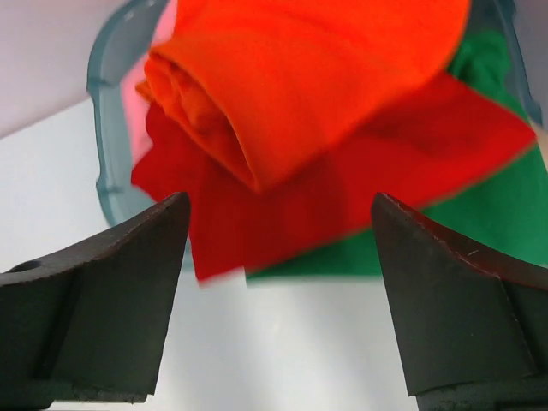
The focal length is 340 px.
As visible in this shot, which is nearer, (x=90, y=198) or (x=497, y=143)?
(x=497, y=143)

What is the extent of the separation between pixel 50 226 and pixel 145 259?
34.3 centimetres

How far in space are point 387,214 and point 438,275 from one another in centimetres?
4.1

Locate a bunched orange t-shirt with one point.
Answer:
(299, 77)

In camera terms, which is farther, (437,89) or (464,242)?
(437,89)

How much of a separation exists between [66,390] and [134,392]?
35mm

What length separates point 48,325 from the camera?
6.2cm

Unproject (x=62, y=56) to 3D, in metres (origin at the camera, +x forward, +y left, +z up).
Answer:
(0.282, 0.184, 0.129)

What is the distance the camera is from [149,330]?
104 millimetres

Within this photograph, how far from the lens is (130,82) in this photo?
315 millimetres

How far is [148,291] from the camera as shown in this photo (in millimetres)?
102

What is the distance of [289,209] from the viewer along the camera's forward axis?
0.715 ft

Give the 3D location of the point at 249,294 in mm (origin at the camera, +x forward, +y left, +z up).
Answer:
(342, 29, -89)

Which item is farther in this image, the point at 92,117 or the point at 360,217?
the point at 92,117

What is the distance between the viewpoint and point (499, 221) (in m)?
0.23

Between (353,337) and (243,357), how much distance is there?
110 millimetres

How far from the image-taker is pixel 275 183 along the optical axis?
22.2 cm

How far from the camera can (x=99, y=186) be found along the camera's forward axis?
37.2 centimetres
